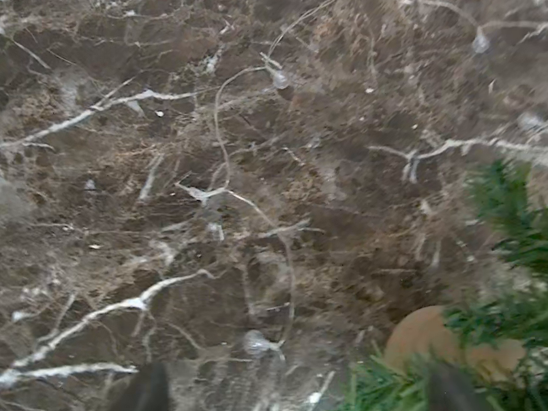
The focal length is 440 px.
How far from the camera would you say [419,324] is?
1.209 feet

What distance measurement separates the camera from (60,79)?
402mm

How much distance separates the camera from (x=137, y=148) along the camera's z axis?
1.301ft

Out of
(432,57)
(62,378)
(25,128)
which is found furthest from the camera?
(432,57)

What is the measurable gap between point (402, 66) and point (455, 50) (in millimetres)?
66

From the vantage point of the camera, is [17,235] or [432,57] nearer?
[17,235]

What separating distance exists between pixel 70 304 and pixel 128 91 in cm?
17.7

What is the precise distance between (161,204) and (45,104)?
13.7 centimetres

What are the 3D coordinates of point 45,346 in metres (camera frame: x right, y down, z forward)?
(-0.173, 0.097, 0.363)

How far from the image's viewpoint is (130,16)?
1.377ft

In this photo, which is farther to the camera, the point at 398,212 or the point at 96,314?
the point at 398,212

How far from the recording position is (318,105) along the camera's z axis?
1.381 feet

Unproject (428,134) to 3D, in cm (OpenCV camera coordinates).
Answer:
(15.6, -6.8, 42.6)

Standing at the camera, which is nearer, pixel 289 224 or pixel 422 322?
pixel 422 322

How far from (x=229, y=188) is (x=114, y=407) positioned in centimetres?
31.4

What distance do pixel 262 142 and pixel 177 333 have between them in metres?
0.167

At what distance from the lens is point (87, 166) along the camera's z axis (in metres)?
0.390

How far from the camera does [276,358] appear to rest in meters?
0.376

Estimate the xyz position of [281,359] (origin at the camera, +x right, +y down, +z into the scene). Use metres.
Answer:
(0.007, 0.113, 0.376)

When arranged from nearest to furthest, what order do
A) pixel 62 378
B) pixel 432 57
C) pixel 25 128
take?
1. pixel 62 378
2. pixel 25 128
3. pixel 432 57

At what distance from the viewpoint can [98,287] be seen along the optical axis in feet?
1.227

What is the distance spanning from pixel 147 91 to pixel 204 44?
0.071 metres

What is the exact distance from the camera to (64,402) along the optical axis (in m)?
0.358
